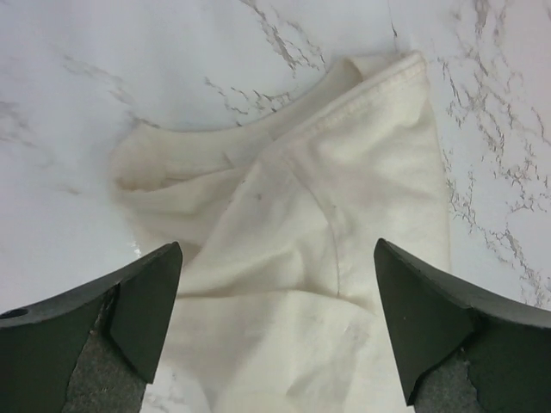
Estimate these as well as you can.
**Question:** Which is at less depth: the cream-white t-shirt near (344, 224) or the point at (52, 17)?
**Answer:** point at (52, 17)

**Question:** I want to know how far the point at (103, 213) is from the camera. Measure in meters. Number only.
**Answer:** 0.201

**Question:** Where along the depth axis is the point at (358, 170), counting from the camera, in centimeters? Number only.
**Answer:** 23.5

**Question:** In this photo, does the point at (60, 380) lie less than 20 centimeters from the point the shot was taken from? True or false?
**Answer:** true

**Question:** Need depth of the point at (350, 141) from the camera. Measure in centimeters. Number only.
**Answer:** 23.0

